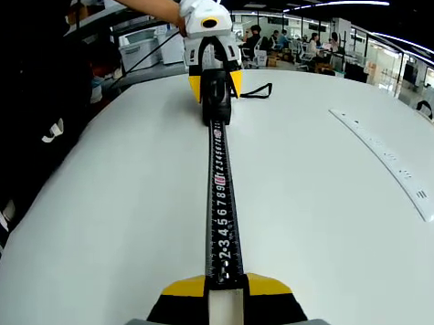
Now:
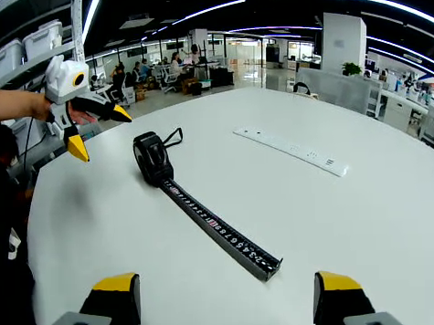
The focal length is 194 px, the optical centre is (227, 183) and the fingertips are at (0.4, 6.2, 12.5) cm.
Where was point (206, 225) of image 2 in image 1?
[212, 179]
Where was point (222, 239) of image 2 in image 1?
[211, 201]
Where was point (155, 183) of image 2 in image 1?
[206, 121]
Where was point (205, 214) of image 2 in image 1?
[221, 168]
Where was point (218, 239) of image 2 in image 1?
[209, 199]
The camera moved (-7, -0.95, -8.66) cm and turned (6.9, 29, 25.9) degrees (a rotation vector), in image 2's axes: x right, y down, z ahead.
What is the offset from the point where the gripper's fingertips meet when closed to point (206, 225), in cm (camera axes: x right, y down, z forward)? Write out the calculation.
In image 1: (212, 179)
Lens distortion: small
With the camera's turn undone = (212, 179) rotated by (-6.9, -29, -25.9) degrees = (108, 237)
Parallax in x = 108 − 206 = -98 px
Pixels from centre = 108 − 227 = -119 px
Depth = (focal length × move right − pixels from centre × move ahead) ÷ parallax = (194 × (-7) − (-119) × (-8.66)) ÷ (-98) = (-1358 − 1030.54) ÷ (-98) = -2388.54 ÷ (-98) = 24.4 cm
Right of the camera = (x − centre x) × depth ÷ focal length = (206 − 227) × 24.4 ÷ 194 = -2.6 cm
Down from the camera = (y − centre y) × depth ÷ focal length = (225 − 183) × 24.4 ÷ 194 = 5.3 cm
From the fingertips = (right, down, depth) − fingertips = (-2.6, 5.3, 24.4) − (0.4, 6.2, 12.5) = (-3.0, -0.9, 11.9) cm
Is that point where the fingertips would close? no
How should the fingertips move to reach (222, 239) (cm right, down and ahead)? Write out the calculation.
In image 1: (211, 201)
Lens distortion: small
With the camera's turn undone = (211, 201) rotated by (-6.9, -29, -25.9) degrees = (119, 262)
Parallax in x = 119 − 222 = -103 px
Pixels from centre = 119 − 227 = -108 px
Depth = (focal length × move right − pixels from centre × move ahead) ÷ parallax = (194 × (-7) − (-108) × (-8.66)) ÷ (-103) = (-1358 − 935.28) ÷ (-103) = -2293.28 ÷ (-103) = 22.3 cm
Right of the camera ≈ -0.7 cm
Down from the camera ≈ 6.7 cm
From the fingertips = (right, down, depth) − fingertips = (-0.7, 6.7, 22.3) − (0.4, 6.2, 12.5) = (-1.1, 0.5, 9.8) cm
Is that point where the fingertips would close? no
